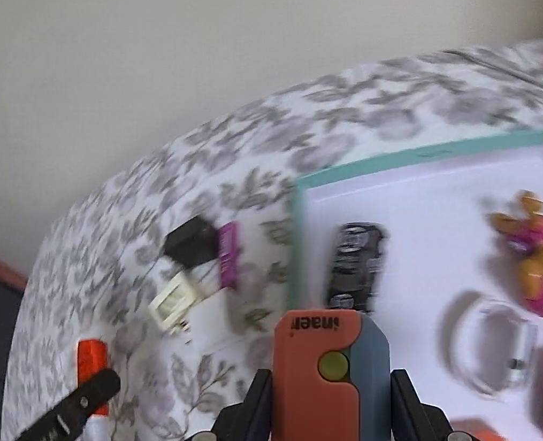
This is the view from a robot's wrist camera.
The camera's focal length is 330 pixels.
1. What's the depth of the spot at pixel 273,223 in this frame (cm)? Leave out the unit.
31.1
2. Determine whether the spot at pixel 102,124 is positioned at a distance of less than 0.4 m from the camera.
No.
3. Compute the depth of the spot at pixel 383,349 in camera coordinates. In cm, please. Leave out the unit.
10.2
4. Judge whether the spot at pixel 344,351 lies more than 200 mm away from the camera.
No.
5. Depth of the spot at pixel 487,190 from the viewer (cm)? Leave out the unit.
21.4
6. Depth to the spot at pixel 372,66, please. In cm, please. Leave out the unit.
38.2
